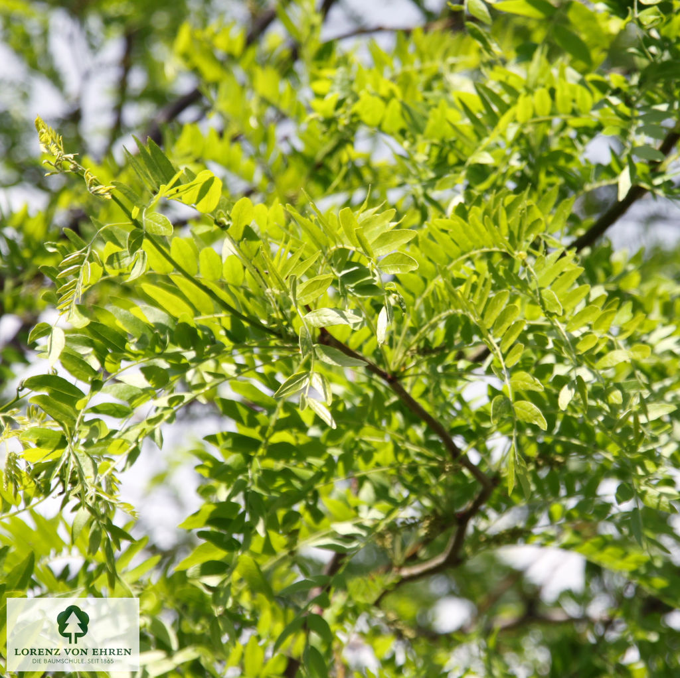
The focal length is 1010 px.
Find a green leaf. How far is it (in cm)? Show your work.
Location: (54, 386)
Opposite edges: (26, 379), (84, 394)
Size in pixels = sqrt((84 - 26)^2 + (394 - 379)^2) = 60 px
True size: about 3.1 cm
Depth = focal length * true size / size in pixels = 1010 * 3.1 / 60 = 52.2 cm
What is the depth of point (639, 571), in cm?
69.4
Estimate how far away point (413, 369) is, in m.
0.587
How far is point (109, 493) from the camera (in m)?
0.512
